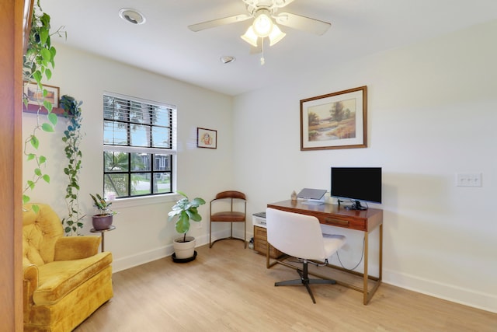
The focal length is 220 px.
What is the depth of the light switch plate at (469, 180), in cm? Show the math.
Endpoints: (456, 180), (482, 180)
Actual size ~ 24.5 cm
Size in the image = 482 - 456 = 26 px
Depth = focal length * actual size / size in the image = 220 * 24.5 / 26 = 207.3 cm
